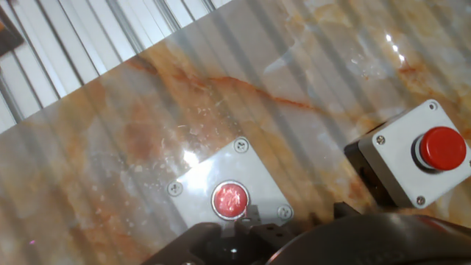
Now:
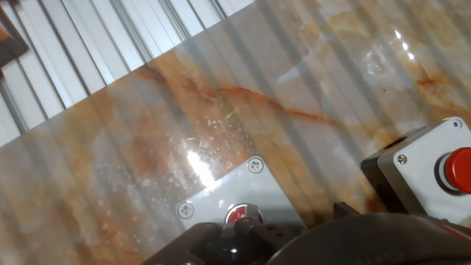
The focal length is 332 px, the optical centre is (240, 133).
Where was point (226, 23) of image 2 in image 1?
[215, 15]
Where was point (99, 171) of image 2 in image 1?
[93, 157]
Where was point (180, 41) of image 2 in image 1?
[170, 32]
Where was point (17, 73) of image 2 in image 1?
[12, 65]
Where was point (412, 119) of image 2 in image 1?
[394, 106]
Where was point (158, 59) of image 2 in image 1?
[149, 50]
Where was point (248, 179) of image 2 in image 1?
[234, 159]
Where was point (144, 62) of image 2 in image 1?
[136, 53]
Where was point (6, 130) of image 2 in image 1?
[2, 119]
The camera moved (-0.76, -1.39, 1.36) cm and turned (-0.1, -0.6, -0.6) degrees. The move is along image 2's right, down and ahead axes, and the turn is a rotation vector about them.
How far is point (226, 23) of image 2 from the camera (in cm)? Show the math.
In image 1: (215, 15)
Lens distortion: small
Corrected for the turn = (215, 15) rotated by (0.1, 0.6, 0.6) degrees = (220, 14)
Parallax in y = 14 - 23 = -9 px, too small to triangulate
Depth ~ 35.5 cm
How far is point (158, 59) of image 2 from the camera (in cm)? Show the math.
In image 1: (149, 50)
Lens distortion: small
Corrected for the turn = (149, 50) rotated by (0.1, 0.6, 0.6) degrees = (154, 49)
Parallax in y = 49 - 59 = -10 px
Pixels from centre = 49 - 133 = -84 px
Depth = (focal length * move down - pixels from centre * move ahead) / parallax = (332 * (-1.39) - (-84) * 1.36) / (-10) = (-461.48 - (-114.24)) / (-10) = -347.24 / (-10) = 34.7 cm
